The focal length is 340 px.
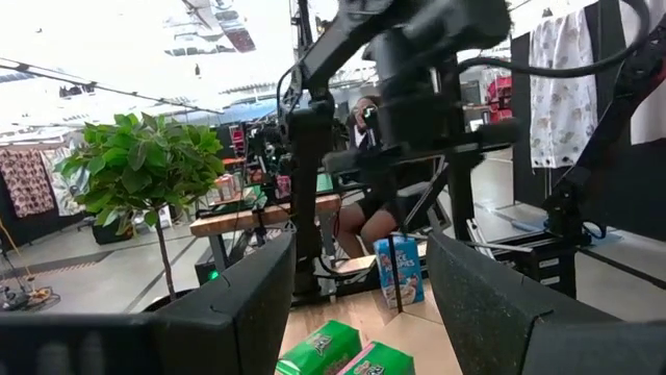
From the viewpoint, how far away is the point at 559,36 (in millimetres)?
2671

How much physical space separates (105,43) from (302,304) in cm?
504.8

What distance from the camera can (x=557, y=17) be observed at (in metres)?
2.703

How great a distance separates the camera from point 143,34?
4.316 m

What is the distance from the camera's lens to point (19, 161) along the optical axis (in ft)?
15.370

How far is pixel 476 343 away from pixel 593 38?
3.184 meters

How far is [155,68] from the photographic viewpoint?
15.083 ft

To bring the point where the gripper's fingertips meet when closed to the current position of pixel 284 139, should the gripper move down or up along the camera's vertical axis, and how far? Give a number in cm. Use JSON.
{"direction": "up", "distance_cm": 10.4}

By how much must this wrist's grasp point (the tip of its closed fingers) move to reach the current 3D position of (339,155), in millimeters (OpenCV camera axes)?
(-5, -53, 226)

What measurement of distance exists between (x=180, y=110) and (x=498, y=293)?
5.323m

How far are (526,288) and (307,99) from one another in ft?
1.671

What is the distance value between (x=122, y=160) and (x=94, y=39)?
4996mm

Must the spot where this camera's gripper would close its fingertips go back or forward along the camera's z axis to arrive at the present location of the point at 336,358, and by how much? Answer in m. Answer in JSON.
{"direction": "forward", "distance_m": 0.179}

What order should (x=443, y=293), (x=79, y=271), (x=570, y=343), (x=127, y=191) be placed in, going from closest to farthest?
(x=570, y=343) < (x=443, y=293) < (x=127, y=191) < (x=79, y=271)

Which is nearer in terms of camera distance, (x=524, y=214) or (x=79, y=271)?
(x=524, y=214)

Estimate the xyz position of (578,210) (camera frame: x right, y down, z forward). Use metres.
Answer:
(0.533, 0.045, 0.731)

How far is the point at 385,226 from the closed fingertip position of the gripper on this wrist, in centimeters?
173.8

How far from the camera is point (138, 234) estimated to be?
197.48 inches

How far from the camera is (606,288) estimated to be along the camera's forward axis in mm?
1970

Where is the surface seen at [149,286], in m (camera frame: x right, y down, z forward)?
(-1.765, 0.918, 3.177)

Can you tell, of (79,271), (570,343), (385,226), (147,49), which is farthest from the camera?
(147,49)

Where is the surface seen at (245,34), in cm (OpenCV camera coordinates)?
(-123.7, -213.4, 460.7)

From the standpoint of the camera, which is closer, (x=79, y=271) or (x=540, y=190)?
(x=540, y=190)

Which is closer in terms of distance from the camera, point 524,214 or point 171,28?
point 524,214

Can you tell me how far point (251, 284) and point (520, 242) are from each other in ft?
2.753

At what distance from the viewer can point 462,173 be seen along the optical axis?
68.9 cm

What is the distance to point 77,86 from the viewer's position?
4.529m
